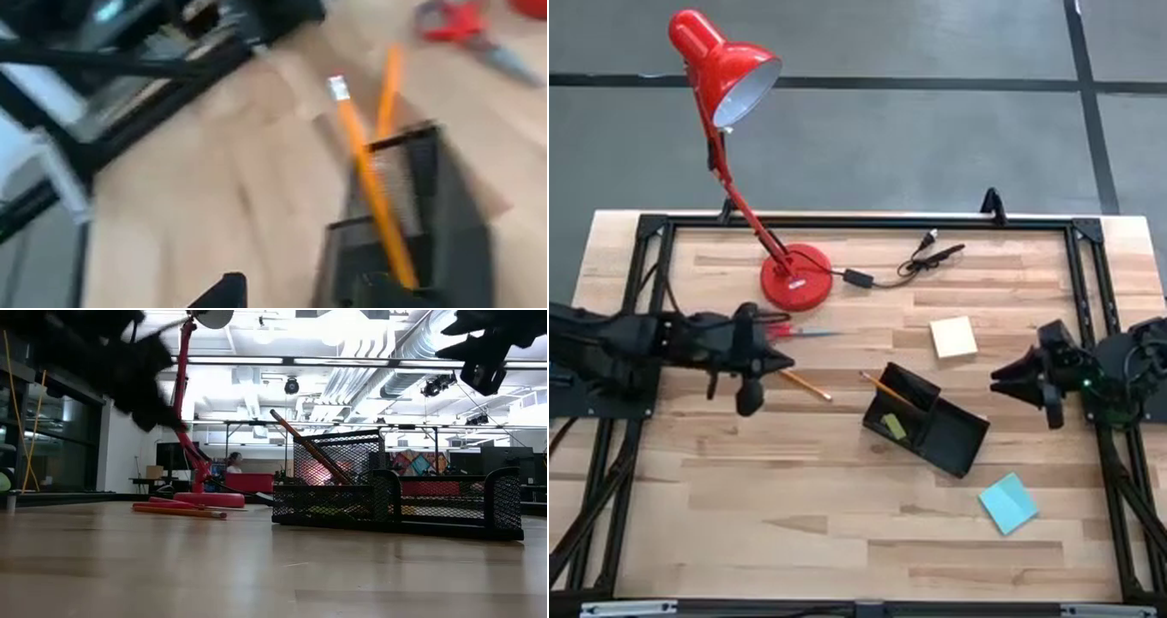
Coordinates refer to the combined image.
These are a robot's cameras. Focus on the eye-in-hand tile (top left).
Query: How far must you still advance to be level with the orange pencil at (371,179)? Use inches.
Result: 7.3in
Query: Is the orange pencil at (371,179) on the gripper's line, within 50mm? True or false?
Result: false
